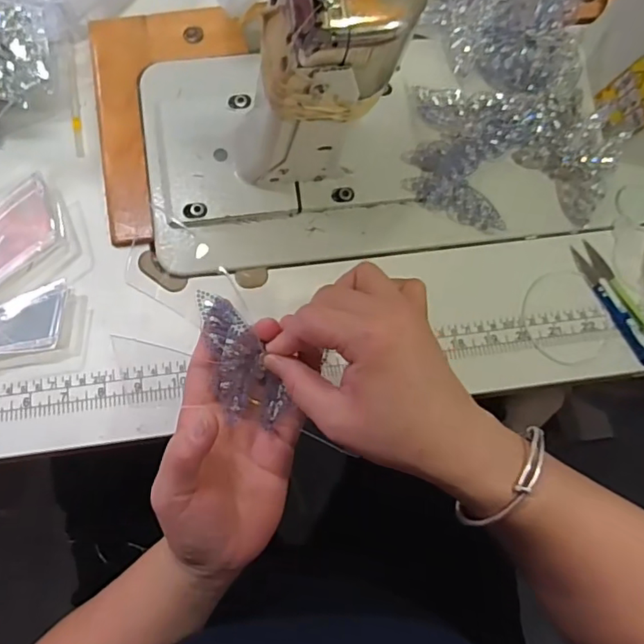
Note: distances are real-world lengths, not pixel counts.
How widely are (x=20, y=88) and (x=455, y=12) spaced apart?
0.34m

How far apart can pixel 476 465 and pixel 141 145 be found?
0.33 metres

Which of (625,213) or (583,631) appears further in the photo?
(625,213)

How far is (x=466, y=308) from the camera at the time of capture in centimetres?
43.3

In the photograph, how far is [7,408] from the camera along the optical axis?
0.36 m

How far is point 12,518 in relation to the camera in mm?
990

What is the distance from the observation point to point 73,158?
0.42 metres

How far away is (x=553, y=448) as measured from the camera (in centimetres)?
120.4

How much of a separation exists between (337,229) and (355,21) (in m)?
0.18

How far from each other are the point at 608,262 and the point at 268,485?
31.9 cm

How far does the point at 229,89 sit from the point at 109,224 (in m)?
0.14

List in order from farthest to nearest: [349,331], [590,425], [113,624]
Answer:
[590,425] → [113,624] → [349,331]

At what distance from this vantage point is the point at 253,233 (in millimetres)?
419

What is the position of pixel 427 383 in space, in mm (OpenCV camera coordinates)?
(50, 29, 278)

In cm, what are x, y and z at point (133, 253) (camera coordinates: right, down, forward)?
(-14.4, -5.2, 40.5)

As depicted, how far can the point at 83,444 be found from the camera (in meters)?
0.36

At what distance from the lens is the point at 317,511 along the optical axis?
594mm

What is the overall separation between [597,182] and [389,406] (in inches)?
11.19

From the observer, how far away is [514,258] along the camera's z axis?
17.43 inches

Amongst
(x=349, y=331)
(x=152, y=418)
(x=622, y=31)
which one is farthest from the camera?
(x=622, y=31)

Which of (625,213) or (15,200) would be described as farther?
(625,213)

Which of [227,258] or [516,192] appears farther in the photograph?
[516,192]

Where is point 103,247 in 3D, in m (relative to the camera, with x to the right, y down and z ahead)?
(-0.167, -0.057, 0.403)
